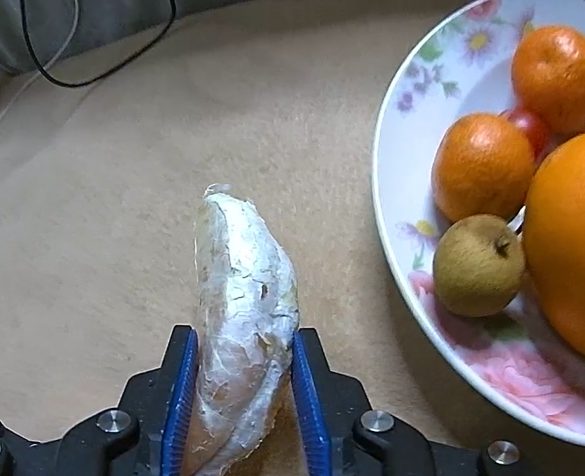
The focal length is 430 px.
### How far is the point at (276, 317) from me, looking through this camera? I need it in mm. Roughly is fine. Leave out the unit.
118

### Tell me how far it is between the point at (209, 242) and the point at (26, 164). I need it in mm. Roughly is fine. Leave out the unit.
260

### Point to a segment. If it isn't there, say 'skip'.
(245, 266)

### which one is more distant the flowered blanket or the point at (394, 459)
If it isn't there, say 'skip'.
skip

